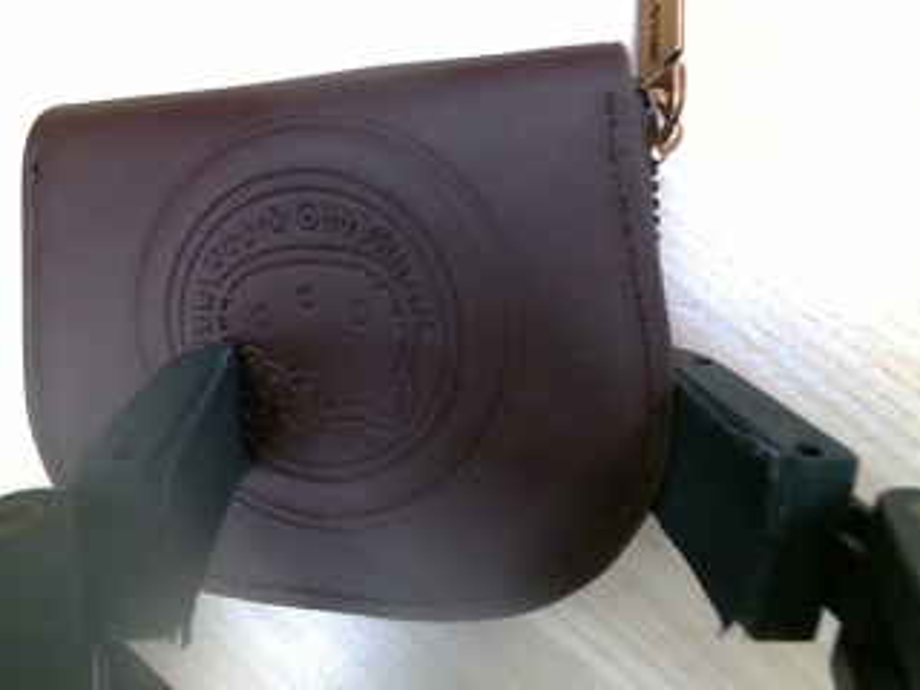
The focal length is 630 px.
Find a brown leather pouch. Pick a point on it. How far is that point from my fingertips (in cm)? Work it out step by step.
Where the fingertips would meet: pixel (425, 381), depth: about 11.2 cm
Brown leather pouch: pixel (383, 222), depth: about 9.1 cm
Ahead = object depth - fingertip depth = 9.1 - 11.2 = -2.1 cm
Right of the fingertips: about -0.8 cm
Down from the fingertips: about -2.4 cm
Total distance = sqrt(ahead^2 + right^2 + down^2) = sqrt((-2.1)^2 + (-0.8)^2 + (-2.4)^2) = 3.3 cm
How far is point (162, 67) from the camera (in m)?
0.124
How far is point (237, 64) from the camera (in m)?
0.120
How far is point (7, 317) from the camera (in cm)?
14.5
